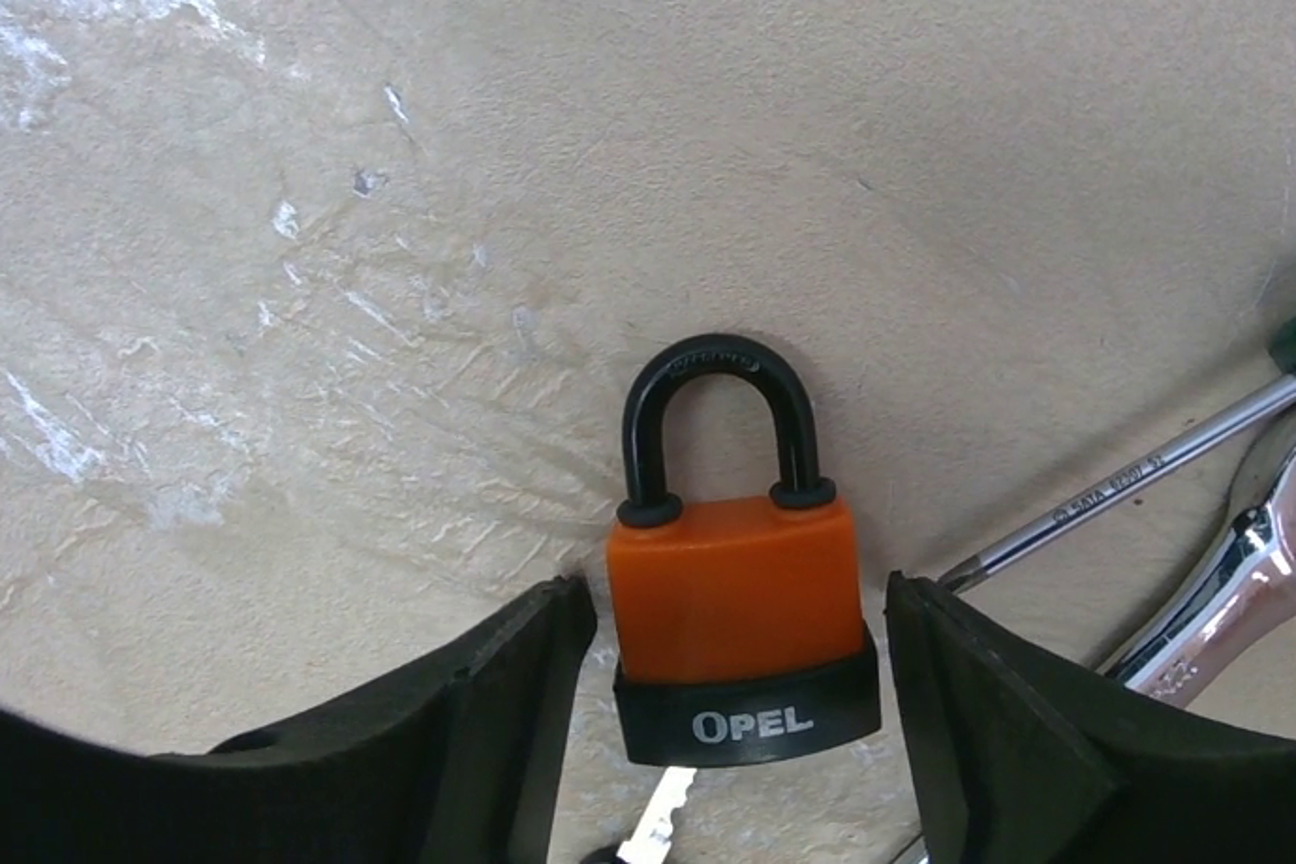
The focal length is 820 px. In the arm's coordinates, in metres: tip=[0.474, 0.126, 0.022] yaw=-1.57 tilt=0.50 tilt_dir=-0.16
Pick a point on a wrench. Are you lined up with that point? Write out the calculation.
Wrench: at (1293, 558)
Where the gripper would land: (737, 568)
Error right in the image ≈ 0.106 m
Error up in the image ≈ -0.001 m
Image right, in the arm's axes = (cos(yaw), sin(yaw)) = (cos(-1.57), sin(-1.57)) = (0.001, -1.000)
Image up, in the arm's axes = (-sin(yaw), cos(yaw)) = (1.000, 0.001)
Move = error right × image right + error up × image up = 0.106 × (0.001, -1.000) + (-0.001) × (1.000, 0.001) = (-0.001, -0.106) m
Target = tip + move = (0.474, 0.126) + (-0.001, -0.106) = (0.473, 0.020) m
Length of the move = √((-0.001)² + (-0.106)²) = 0.106 m
Lined up (within 0.02 m)? 0.106 ≥ 0.02, so no
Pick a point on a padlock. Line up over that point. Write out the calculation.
Padlock: at (746, 667)
Where the gripper would land: (737, 568)
Error right in the image ≈ 0.001 m
Error up in the image ≈ -0.011 m
Image right, in the arm's axes = (cos(yaw), sin(yaw)) = (cos(-1.57), sin(-1.57)) = (0.001, -1.000)
Image up, in the arm's axes = (-sin(yaw), cos(yaw)) = (1.000, 0.001)
Move = error right × image right + error up × image up = 0.001 × (0.001, -1.000) + (-0.011) × (1.000, 0.001) = (-0.011, -0.001) m
Target = tip + move = (0.474, 0.126) + (-0.011, -0.001) = (0.463, 0.125) m
Length of the move = √((-0.011)² + (-0.001)²) = 0.011 m
Lined up before moving (within 0.02 m)? 0.011 < 0.02, so yes
